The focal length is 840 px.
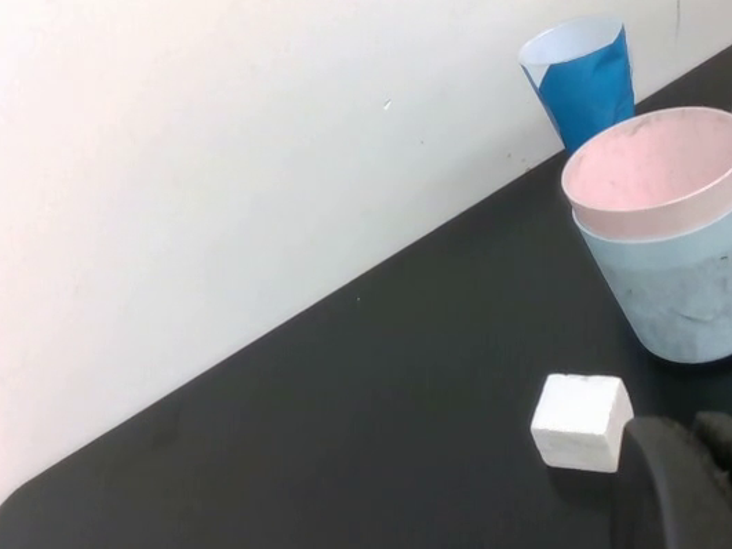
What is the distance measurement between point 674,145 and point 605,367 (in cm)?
11.8

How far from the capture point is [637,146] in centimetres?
39.7

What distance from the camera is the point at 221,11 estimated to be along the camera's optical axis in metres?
0.502

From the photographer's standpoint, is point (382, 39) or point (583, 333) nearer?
point (583, 333)

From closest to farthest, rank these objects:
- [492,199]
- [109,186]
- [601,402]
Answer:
[601,402] → [109,186] → [492,199]

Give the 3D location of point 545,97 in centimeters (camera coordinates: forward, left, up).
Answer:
(46.2, -9.8, 9.8)

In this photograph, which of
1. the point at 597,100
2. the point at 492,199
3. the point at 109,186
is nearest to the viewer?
the point at 597,100

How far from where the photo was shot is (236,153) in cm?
54.1

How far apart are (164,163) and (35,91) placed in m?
0.085

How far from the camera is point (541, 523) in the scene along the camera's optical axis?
14.70 inches

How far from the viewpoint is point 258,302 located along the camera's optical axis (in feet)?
1.936

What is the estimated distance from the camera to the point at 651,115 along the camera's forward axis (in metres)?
0.391

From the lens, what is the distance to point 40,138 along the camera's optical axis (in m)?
0.487

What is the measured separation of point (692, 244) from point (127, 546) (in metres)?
0.341

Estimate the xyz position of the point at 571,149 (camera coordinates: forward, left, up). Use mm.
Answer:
(479, -117, 71)

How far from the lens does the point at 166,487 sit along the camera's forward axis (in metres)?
0.507

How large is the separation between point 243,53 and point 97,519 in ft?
0.975

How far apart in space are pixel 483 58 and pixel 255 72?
167 millimetres

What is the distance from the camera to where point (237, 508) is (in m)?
0.465

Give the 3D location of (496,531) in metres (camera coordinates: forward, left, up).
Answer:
(0.379, -0.059, -0.115)

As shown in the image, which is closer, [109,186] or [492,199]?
[109,186]

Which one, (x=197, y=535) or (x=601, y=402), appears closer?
(x=601, y=402)

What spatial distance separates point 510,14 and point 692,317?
288 mm
